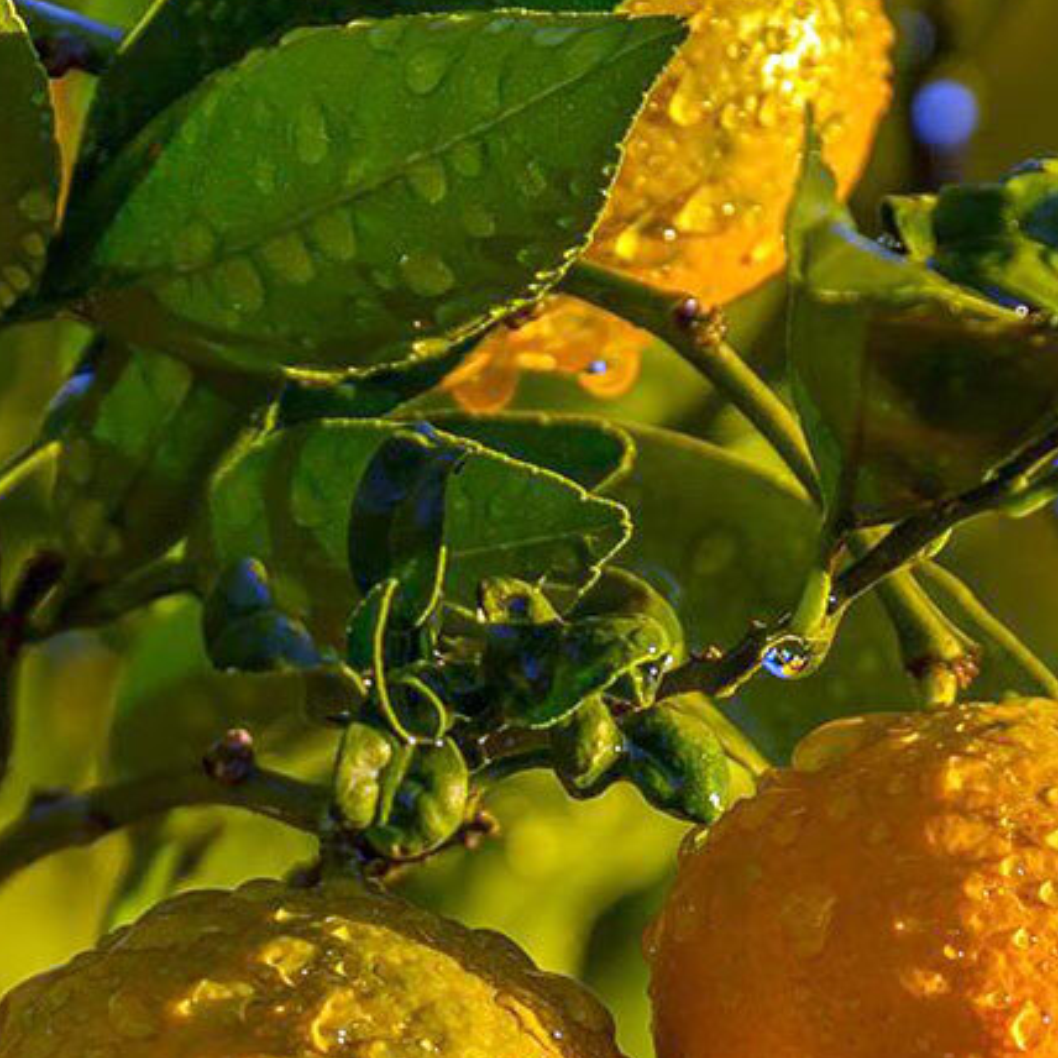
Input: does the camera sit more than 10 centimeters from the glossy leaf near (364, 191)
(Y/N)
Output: Y
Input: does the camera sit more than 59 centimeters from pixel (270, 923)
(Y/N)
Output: N
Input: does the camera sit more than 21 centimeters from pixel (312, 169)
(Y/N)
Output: Y
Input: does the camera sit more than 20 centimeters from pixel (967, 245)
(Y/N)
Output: Y
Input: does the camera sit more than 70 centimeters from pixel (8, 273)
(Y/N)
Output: N
